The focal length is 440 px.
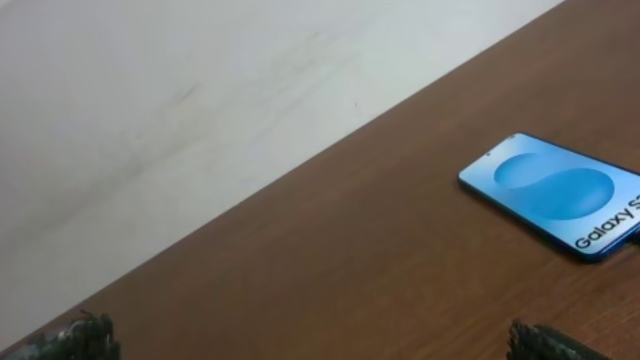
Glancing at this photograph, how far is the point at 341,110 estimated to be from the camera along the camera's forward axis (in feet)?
2.06

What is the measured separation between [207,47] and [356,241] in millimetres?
324

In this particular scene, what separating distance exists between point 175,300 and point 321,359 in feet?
0.84

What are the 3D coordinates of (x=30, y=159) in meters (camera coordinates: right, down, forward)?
(-0.385, -0.027, 0.577)

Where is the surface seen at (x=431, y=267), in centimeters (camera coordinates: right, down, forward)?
(8.8, 7.0, 34.4)

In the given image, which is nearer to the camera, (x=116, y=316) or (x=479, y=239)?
(x=479, y=239)

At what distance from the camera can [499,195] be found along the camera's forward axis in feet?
1.17

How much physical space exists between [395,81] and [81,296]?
1.874 feet

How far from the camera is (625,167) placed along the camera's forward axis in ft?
1.05

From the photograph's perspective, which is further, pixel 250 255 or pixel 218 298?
pixel 250 255

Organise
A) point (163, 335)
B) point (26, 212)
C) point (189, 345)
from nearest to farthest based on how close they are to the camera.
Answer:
point (189, 345) → point (163, 335) → point (26, 212)

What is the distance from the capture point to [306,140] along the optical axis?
63.3 cm

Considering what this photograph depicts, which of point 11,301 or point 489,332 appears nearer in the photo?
point 489,332

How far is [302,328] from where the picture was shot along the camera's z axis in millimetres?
365

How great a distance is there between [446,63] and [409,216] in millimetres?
313

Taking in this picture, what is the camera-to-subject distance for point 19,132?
563mm

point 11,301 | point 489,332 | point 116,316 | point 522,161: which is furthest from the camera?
point 11,301

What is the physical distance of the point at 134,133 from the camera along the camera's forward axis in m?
0.59

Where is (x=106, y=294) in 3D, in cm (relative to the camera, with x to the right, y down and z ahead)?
(-31.2, 16.8, 63.2)

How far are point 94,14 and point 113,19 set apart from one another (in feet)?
0.07

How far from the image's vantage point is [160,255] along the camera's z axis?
25.31 inches

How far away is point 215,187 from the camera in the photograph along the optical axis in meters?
0.64

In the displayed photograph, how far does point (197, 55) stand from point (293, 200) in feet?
0.73
